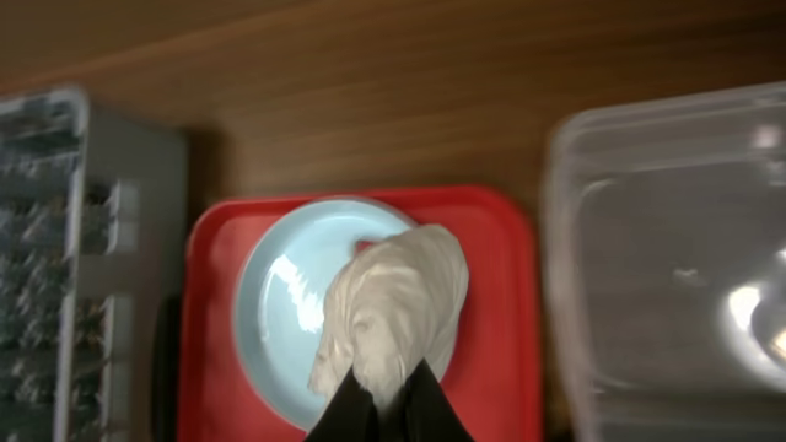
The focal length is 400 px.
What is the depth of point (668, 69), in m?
0.30
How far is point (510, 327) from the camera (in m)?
0.30
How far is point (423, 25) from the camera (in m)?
0.35
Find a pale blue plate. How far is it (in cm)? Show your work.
Pixel: (303, 251)
Edge pixels: (256, 391), (351, 199)
Size in pixels = √((351 - 256)² + (391 - 199)²) = 214 px
Physical size ≈ 17.4 cm
Distance from the camera = focal length · physical size / size in pixels = 400 · 17.4 / 214 = 32.5 cm
